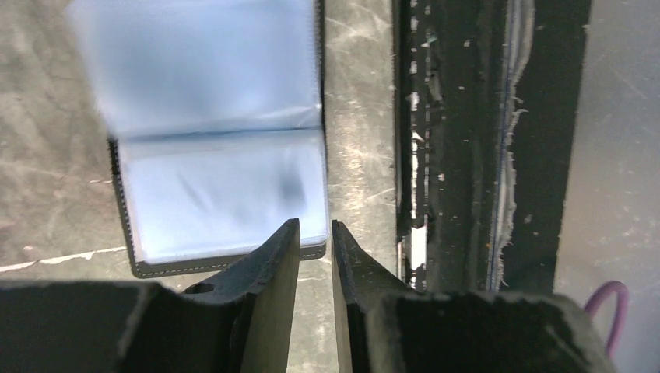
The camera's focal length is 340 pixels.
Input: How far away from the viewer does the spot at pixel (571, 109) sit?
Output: 215 mm
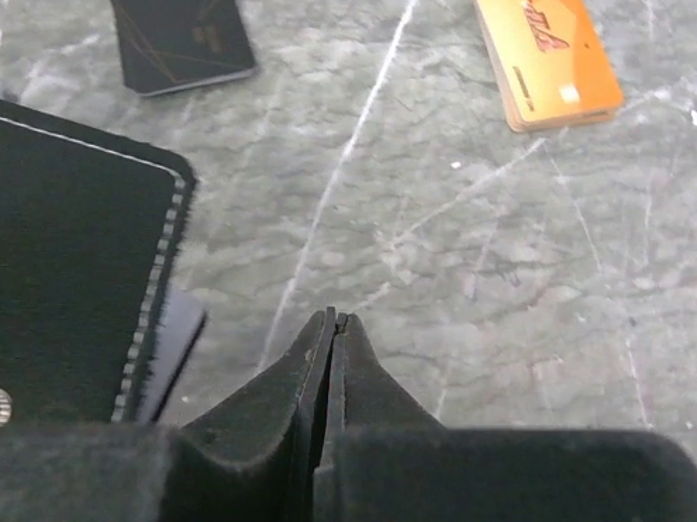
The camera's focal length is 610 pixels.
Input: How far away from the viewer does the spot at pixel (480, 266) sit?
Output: 271 mm
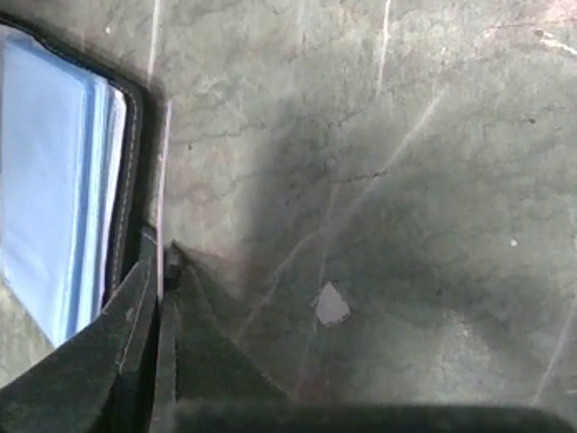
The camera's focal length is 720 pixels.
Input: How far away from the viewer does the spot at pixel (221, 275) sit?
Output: 194 mm
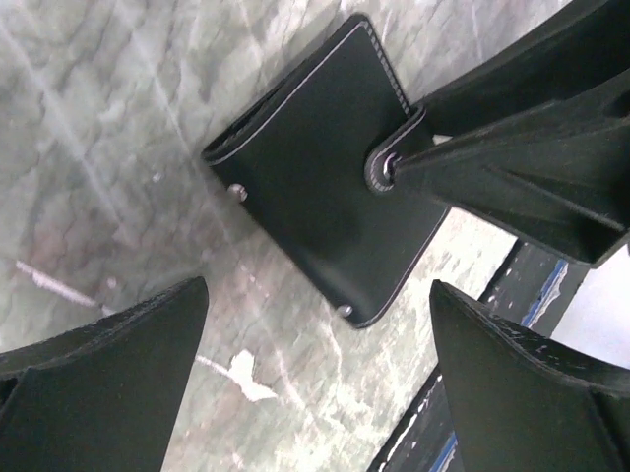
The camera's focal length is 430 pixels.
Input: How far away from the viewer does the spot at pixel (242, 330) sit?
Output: 171 mm
